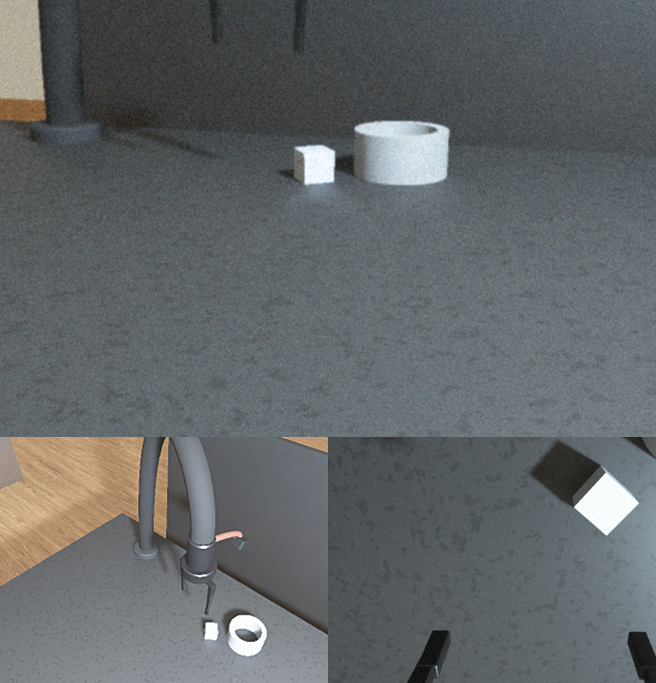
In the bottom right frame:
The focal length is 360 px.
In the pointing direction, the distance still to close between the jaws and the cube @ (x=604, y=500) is 10 cm.
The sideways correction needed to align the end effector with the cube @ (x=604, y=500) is 4 cm to the right.
